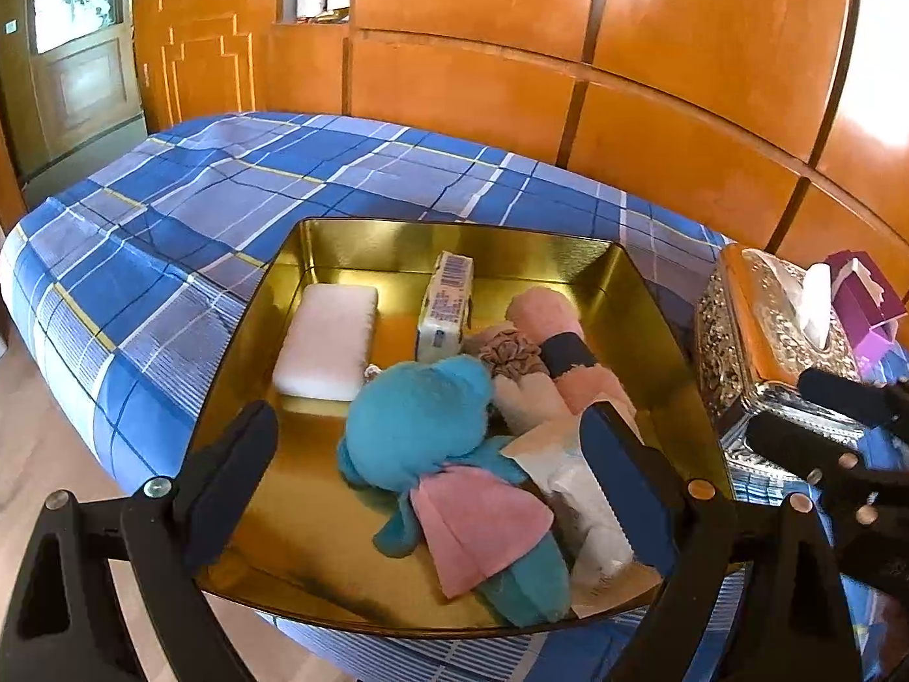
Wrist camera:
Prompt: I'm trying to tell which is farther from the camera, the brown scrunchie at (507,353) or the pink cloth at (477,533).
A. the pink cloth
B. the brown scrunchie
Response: B

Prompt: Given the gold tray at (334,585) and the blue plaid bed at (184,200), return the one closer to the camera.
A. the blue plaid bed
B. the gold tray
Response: B

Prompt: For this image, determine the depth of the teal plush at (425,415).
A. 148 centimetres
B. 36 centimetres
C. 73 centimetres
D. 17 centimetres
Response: D

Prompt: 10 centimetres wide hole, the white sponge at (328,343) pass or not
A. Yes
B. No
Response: A

